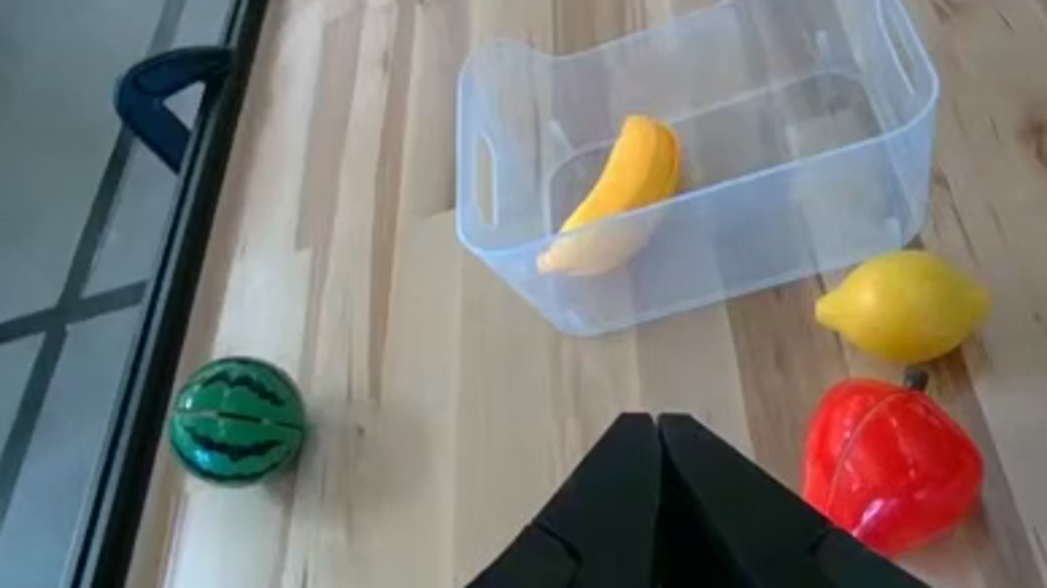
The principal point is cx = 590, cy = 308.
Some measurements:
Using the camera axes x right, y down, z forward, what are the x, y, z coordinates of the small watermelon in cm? [-16.2, 5.2, 40.1]
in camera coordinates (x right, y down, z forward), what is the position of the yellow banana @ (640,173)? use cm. [2.4, -6.3, 40.9]
